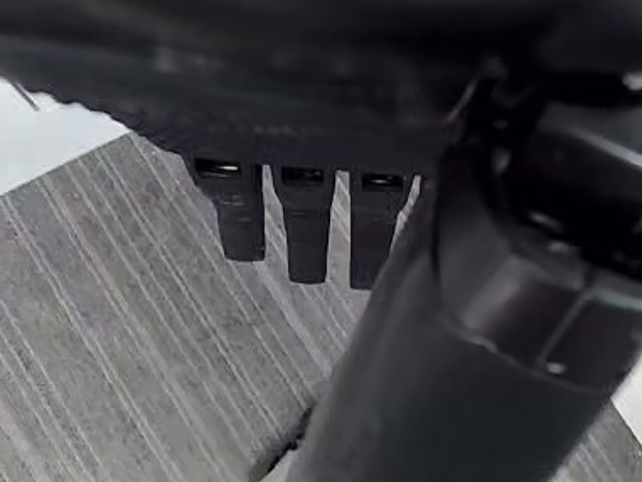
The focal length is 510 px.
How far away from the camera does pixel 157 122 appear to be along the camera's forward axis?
0.069 m

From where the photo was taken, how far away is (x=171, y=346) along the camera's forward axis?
0.554 metres

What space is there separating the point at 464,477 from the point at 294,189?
88 mm

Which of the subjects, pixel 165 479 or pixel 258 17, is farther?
pixel 165 479

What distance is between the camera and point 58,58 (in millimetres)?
55

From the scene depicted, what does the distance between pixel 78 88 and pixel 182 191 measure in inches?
21.59

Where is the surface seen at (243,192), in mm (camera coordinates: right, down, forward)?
(-19, -12, 134)

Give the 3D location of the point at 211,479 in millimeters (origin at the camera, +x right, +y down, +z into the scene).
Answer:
(-113, 246, 523)

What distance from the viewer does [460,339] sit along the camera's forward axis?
0.163ft

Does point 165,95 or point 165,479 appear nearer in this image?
point 165,95

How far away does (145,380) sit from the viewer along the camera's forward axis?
545 mm

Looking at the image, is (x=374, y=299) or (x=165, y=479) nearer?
(x=374, y=299)

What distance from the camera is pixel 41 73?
58 mm

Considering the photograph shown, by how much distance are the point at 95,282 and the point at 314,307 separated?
9.01 inches

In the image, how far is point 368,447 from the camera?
0.197 feet

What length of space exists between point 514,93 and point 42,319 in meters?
0.598

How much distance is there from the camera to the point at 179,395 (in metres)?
0.542

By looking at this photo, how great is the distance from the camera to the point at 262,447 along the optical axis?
1.743 ft

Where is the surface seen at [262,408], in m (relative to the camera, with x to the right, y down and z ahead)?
(-0.063, 0.179, 0.540)

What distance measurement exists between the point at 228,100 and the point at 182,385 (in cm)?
53.3

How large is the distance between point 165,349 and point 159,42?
54.1 cm
